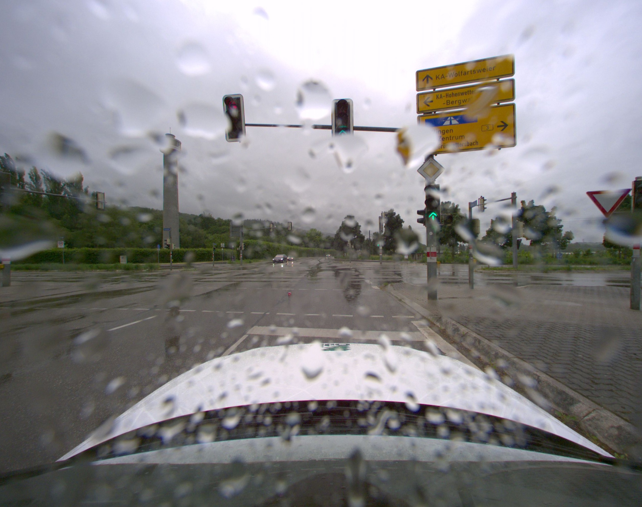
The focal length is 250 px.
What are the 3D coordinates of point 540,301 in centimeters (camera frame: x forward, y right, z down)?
(710, 642, 137)

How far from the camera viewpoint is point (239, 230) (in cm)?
3955

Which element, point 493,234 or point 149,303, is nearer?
point 149,303

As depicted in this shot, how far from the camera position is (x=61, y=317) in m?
6.40

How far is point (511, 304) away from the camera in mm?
6639

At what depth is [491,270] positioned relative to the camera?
1696 centimetres

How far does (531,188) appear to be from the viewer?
720 cm

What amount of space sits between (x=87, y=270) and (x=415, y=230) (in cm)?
3406

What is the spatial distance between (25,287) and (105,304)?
9835mm

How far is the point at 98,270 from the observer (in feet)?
87.6

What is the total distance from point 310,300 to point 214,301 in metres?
3.01

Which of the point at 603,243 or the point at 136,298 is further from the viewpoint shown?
the point at 603,243

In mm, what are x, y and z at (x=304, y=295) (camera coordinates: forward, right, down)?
(8680, -561, 1431)

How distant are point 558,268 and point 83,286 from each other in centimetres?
2848

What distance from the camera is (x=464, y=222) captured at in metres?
35.9

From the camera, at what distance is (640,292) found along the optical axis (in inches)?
308

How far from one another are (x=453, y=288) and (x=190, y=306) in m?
9.25

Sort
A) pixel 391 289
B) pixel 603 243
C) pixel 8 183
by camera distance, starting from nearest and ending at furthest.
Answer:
pixel 391 289 → pixel 8 183 → pixel 603 243

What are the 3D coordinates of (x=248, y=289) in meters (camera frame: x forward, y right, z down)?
(10.42, -2.98, 1.46)

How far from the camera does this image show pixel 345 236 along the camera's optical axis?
175 feet

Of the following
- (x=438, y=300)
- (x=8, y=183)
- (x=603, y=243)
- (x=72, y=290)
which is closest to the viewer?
(x=438, y=300)

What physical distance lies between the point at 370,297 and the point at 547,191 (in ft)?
20.1

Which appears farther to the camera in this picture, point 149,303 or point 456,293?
point 456,293
